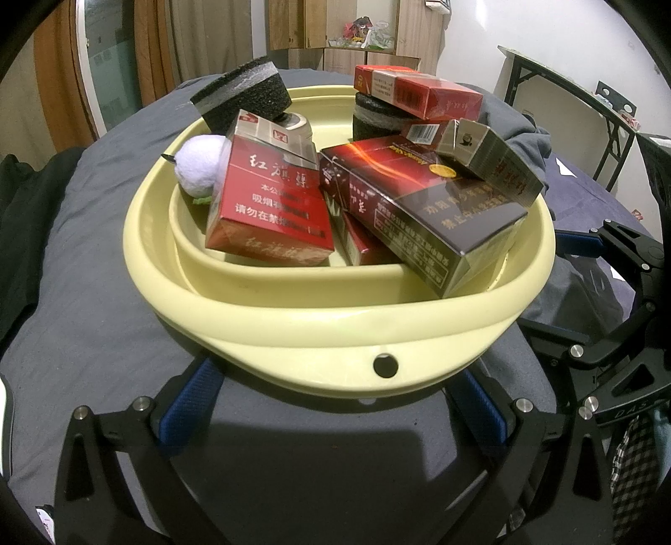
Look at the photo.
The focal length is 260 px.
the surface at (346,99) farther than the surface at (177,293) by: 0.136 m
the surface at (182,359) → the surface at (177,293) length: 0.055 m
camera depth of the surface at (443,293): 0.087 m
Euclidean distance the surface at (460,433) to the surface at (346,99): 0.284 m
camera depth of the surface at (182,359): 0.115 m
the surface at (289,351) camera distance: 0.074 m
